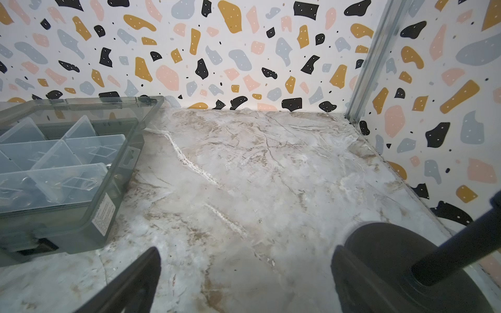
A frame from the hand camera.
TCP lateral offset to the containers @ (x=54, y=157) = 24 cm to the left.
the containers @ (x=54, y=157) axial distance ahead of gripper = 14 cm.
